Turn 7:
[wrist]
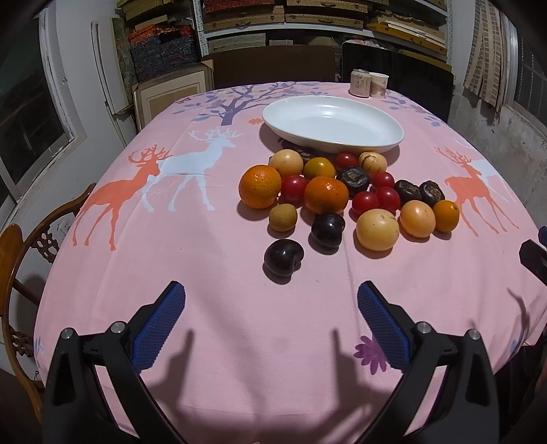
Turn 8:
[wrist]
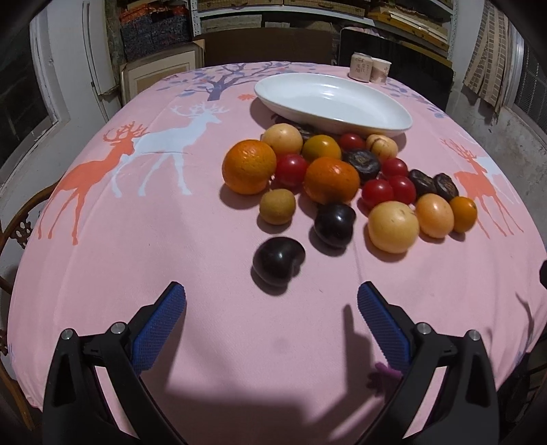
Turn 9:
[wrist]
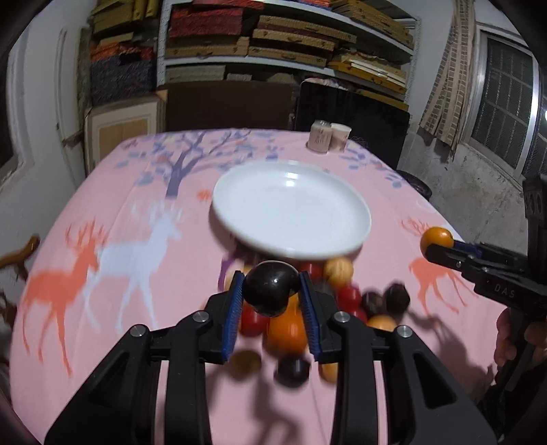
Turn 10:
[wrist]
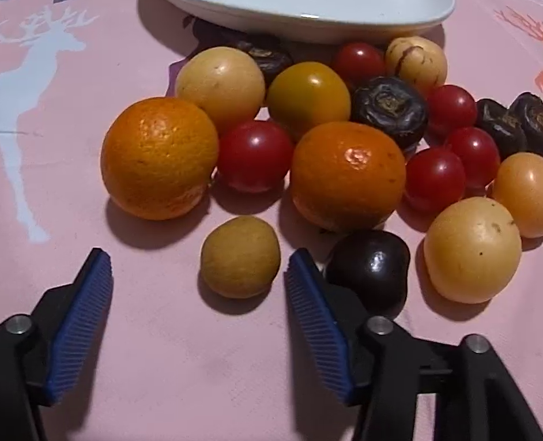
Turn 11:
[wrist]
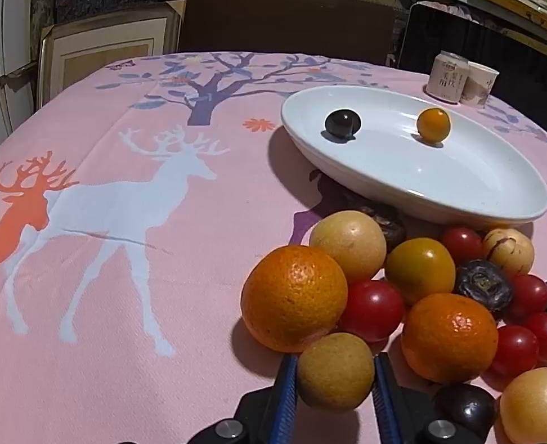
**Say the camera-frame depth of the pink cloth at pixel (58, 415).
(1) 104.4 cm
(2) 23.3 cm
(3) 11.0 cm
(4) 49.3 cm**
(3) 11.0 cm

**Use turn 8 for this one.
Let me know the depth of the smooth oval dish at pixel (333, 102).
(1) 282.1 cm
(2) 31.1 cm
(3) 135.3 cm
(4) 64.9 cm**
(2) 31.1 cm

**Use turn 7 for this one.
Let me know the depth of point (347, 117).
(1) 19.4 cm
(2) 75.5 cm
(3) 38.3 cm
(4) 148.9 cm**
(3) 38.3 cm

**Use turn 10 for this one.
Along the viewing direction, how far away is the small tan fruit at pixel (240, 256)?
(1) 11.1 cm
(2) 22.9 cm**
(1) 11.1 cm

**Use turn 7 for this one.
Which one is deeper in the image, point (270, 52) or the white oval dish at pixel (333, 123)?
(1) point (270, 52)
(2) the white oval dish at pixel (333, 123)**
(1) point (270, 52)

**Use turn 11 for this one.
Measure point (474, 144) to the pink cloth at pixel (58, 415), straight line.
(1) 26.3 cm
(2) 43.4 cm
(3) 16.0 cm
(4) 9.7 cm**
(2) 43.4 cm

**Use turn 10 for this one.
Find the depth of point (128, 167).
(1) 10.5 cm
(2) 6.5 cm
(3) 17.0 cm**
(1) 10.5 cm

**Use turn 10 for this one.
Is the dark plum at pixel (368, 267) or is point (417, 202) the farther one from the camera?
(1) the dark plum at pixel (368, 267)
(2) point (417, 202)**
(2) point (417, 202)

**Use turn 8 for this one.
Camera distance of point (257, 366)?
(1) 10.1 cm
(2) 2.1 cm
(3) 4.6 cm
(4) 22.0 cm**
(1) 10.1 cm

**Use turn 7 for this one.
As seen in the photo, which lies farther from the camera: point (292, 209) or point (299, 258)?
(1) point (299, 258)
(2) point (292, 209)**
(2) point (292, 209)

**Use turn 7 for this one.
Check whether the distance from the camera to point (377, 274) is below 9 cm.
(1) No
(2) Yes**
(1) No

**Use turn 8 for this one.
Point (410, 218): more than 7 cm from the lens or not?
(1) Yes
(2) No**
(1) Yes

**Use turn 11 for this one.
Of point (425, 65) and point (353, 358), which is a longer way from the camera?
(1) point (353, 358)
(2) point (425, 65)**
(2) point (425, 65)

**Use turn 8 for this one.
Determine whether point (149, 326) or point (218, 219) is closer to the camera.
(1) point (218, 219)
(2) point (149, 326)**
(2) point (149, 326)

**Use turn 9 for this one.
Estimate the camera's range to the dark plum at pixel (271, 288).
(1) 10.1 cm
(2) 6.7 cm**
(1) 10.1 cm

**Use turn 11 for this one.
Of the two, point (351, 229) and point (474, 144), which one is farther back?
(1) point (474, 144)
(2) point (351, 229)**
(1) point (474, 144)

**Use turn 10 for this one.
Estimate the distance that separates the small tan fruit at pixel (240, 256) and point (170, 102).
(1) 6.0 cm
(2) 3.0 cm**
(1) 6.0 cm

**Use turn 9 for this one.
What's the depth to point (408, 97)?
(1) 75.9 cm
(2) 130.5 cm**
(2) 130.5 cm

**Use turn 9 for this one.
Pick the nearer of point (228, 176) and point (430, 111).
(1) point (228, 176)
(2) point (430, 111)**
(1) point (228, 176)

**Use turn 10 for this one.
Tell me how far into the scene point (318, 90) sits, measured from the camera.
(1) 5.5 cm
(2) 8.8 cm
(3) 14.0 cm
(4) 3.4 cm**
(3) 14.0 cm

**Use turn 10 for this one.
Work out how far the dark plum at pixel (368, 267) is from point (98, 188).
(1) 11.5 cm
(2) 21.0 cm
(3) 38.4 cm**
(1) 11.5 cm

